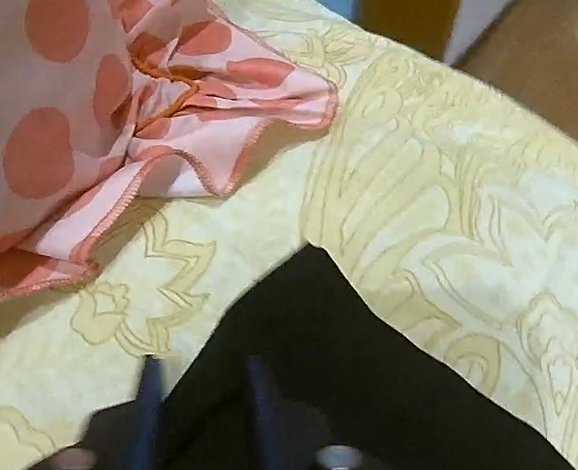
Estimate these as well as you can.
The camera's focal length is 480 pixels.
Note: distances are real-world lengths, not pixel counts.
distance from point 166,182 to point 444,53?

approximately 1.331 metres

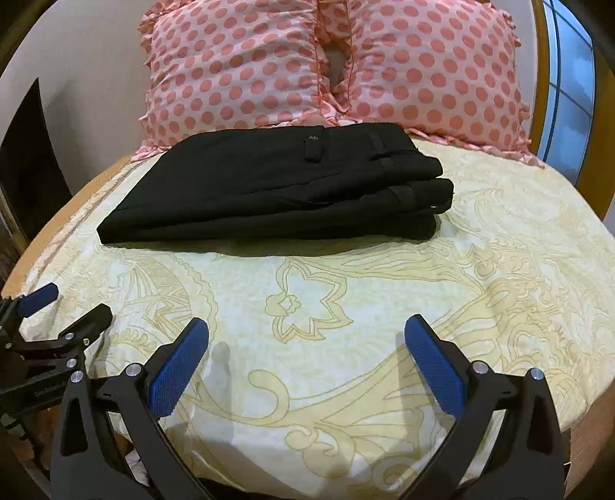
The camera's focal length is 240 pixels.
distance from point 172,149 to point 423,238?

approximately 0.347 metres

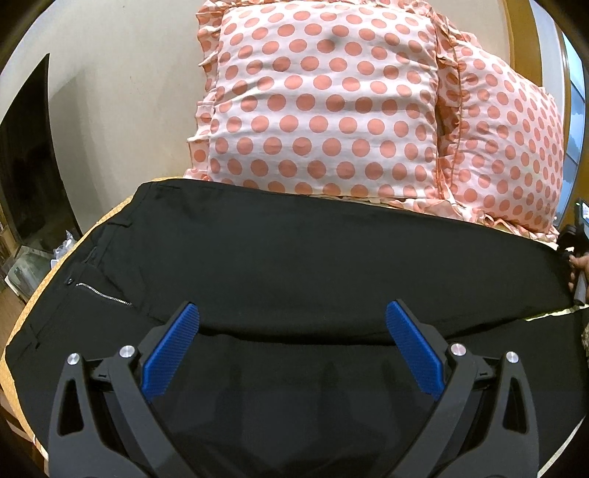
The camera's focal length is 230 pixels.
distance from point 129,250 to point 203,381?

approximately 0.192 metres

